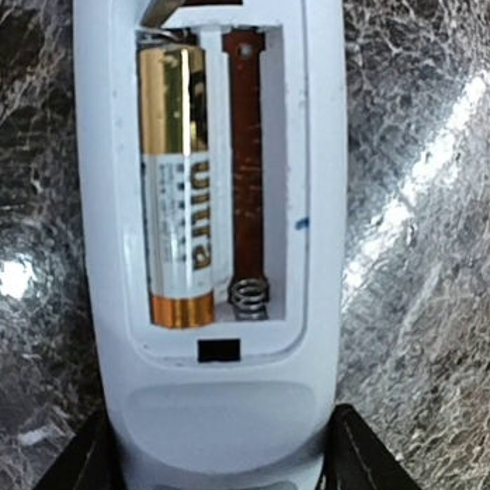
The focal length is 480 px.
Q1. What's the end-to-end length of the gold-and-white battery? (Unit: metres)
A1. 0.043

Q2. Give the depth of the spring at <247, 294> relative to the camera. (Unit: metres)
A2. 0.078

